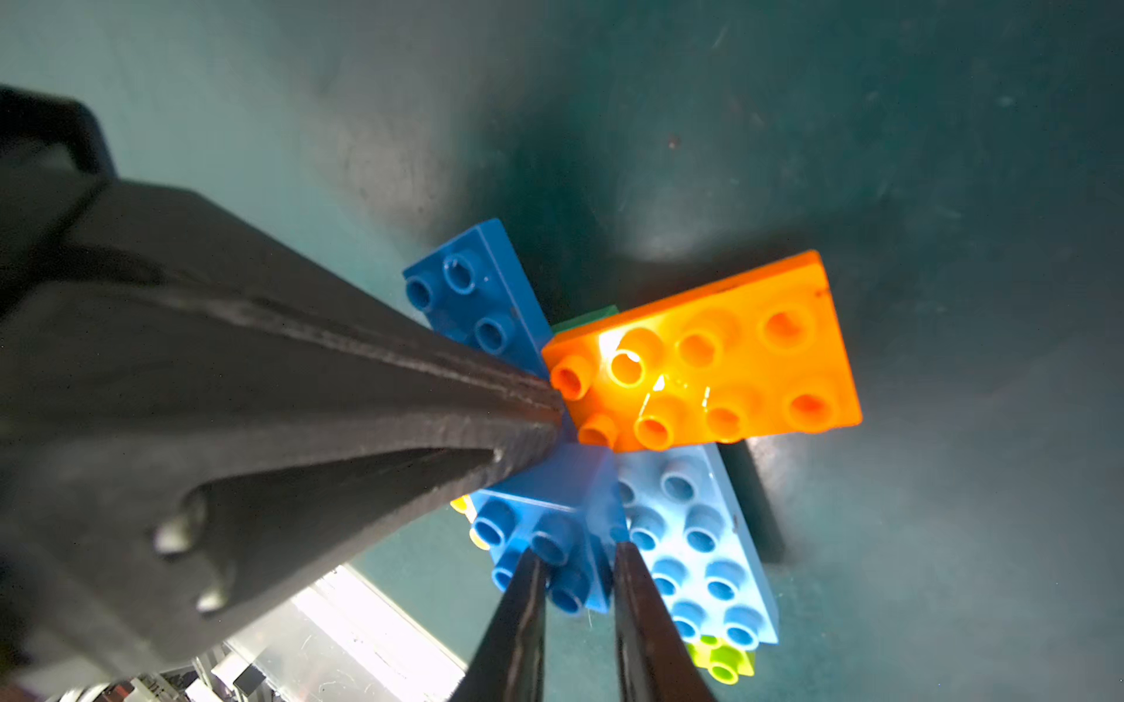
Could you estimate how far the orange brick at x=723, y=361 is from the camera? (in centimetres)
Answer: 8.6
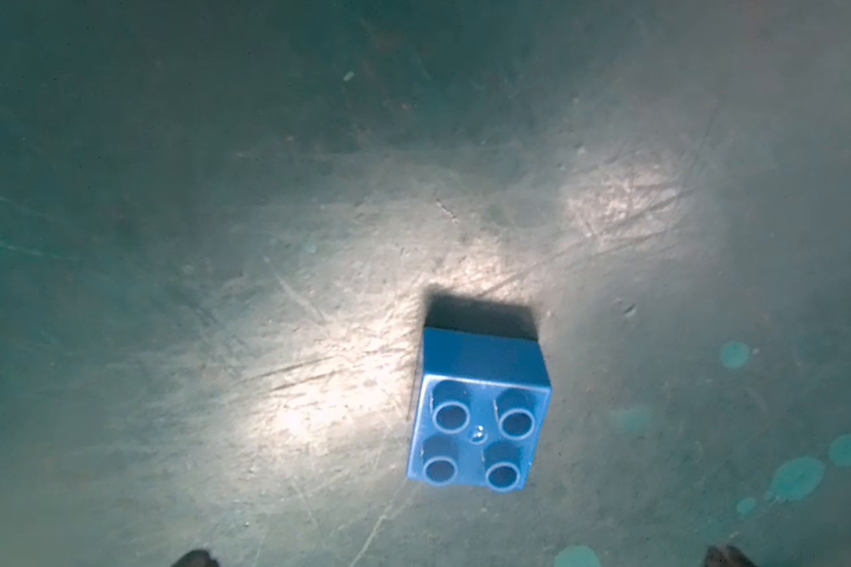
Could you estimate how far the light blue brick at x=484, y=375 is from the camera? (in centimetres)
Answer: 13.6
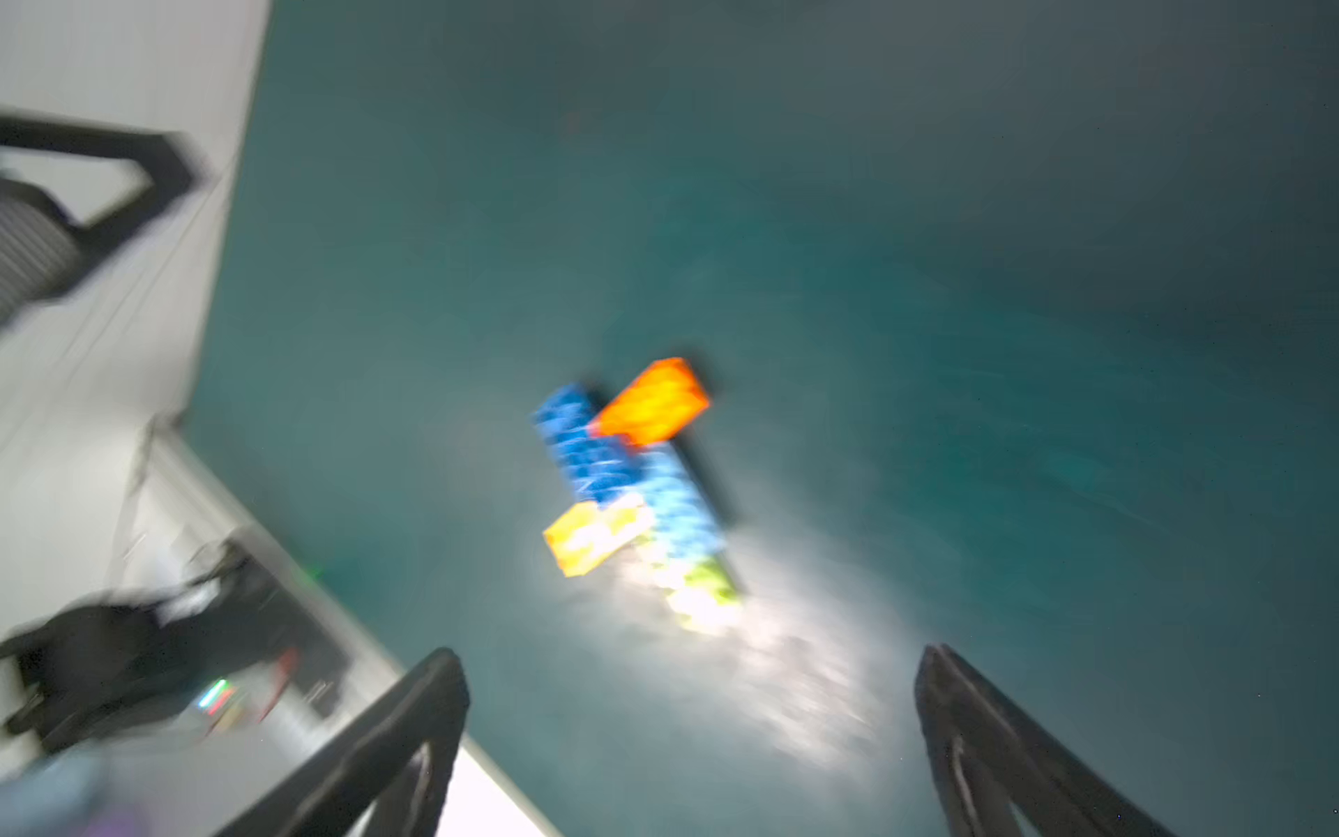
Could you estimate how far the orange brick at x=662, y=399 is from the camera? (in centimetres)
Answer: 27.8
